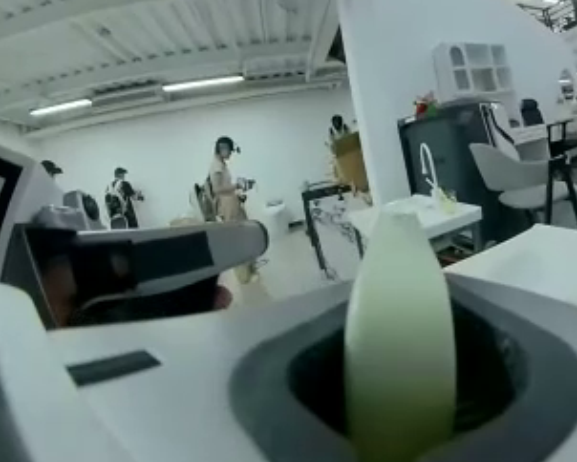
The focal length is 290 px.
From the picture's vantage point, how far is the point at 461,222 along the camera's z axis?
1092mm

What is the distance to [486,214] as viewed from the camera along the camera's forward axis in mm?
1497

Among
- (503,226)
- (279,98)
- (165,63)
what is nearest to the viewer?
(503,226)

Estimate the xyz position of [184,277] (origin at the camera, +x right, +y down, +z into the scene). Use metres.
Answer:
(-0.058, 0.027, 0.178)

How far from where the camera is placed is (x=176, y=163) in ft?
17.42

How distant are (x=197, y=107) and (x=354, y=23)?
403.8cm

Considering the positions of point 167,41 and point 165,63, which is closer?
point 167,41

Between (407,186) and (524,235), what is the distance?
1.28 m

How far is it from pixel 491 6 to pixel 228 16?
3.38 m

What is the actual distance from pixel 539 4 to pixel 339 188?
7.25m

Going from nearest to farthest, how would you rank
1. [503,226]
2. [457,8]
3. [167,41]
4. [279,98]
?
[503,226] < [457,8] < [167,41] < [279,98]

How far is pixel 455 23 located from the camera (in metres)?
2.41

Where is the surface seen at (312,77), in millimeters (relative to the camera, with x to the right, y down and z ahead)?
(257, -2573, 4600)

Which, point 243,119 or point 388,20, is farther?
point 243,119

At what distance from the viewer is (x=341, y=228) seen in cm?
226.4

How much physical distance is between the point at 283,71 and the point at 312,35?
1.42 metres

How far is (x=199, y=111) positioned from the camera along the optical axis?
513.5 centimetres

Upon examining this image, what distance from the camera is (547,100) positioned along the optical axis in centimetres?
255.9

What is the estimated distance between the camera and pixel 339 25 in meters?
2.74

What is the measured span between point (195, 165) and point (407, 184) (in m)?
4.24

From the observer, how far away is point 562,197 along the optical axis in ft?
3.18

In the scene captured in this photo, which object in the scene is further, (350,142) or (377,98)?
(350,142)

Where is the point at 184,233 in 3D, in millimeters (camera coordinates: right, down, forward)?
(-57, 3, 173)
